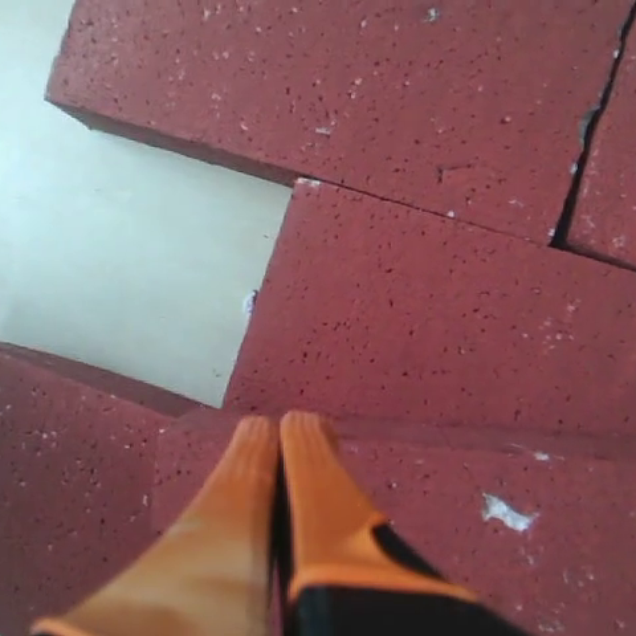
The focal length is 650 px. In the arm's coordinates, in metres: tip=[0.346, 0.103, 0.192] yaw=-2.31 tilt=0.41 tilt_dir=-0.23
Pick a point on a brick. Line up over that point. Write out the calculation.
Brick: at (398, 312)
Spot straight below the gripper: (356, 364)
Offset right in the image ~ 0.017 m
Offset up in the image ~ 0.023 m
Image right, in the arm's axes = (cos(yaw), sin(yaw)) = (cos(-2.31), sin(-2.31)) = (-0.674, -0.739)
Image up, in the arm's axes = (-sin(yaw), cos(yaw)) = (0.739, -0.674)
Move = offset right * image right + offset up * image up = 0.017 * (-0.674, -0.739) + 0.023 * (0.739, -0.674) = (0.006, -0.028) m
Goal = tip + move = (0.346, 0.103) + (0.006, -0.028) = (0.352, 0.075) m
Length of the move = sqrt(0.006**2 + (-0.028)**2) = 0.029 m
Lined up before the move (within 0.02 m)? 0.029 >= 0.02, so no
